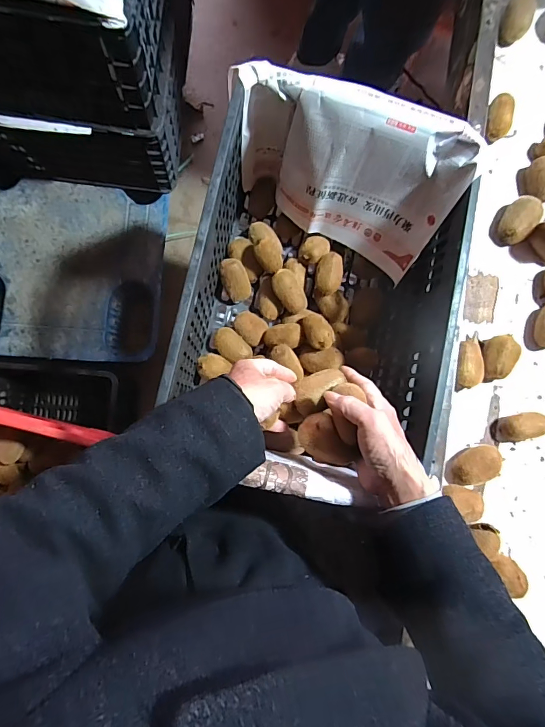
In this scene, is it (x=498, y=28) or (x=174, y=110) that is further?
(x=174, y=110)

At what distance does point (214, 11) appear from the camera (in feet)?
5.080

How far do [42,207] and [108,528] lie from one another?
1240 millimetres

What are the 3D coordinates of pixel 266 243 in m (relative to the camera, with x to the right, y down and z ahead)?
(-0.009, -0.197, 0.648)

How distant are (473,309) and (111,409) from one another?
85.1 centimetres

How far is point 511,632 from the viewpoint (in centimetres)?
33.2

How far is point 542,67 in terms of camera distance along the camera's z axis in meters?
0.658

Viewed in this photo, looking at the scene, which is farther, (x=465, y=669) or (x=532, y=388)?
(x=532, y=388)

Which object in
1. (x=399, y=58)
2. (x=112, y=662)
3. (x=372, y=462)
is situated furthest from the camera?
(x=399, y=58)

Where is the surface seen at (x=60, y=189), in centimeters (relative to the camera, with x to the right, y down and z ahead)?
(-65.8, -54.1, 122.2)

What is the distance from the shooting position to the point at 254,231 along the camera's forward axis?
692mm

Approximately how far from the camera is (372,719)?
18.9 centimetres

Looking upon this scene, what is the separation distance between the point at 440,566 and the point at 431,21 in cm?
114.5

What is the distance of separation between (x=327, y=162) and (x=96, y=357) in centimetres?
86.5

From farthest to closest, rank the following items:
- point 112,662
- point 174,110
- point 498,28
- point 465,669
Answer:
point 174,110 → point 498,28 → point 465,669 → point 112,662

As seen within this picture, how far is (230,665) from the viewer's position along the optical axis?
0.621ft

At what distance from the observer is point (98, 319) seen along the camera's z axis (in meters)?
1.165

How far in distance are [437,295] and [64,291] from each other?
1.066 m

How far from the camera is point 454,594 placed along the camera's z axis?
13.47 inches

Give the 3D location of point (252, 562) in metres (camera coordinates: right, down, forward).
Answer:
(-0.023, 0.224, 0.443)

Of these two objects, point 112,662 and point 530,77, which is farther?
point 530,77

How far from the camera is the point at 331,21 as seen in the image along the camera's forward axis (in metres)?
1.274

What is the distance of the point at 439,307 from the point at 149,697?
19.60 inches
